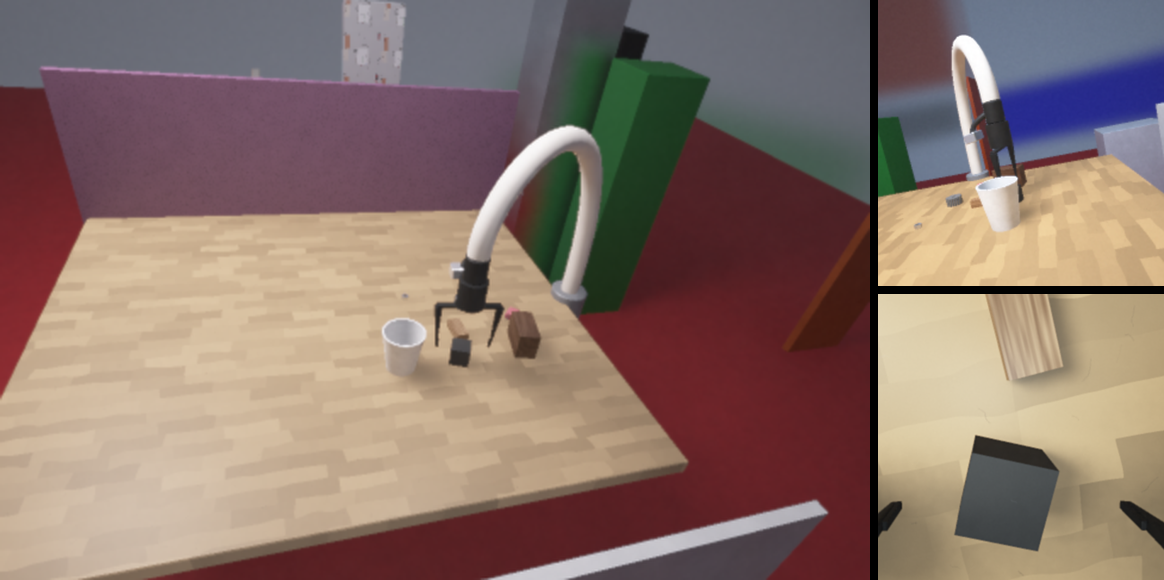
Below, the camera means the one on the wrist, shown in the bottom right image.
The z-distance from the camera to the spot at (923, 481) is 17.3 cm.
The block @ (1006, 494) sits 13.7 cm from the camera.
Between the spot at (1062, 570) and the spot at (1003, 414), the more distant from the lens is the spot at (1062, 570).
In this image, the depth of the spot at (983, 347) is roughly 16.1 cm.
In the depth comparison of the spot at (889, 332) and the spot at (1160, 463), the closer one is the spot at (889, 332).
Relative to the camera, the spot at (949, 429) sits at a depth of 16.8 cm.
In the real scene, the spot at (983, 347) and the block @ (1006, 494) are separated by 8.3 cm, point to point.
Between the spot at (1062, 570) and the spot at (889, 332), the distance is 18.1 cm.
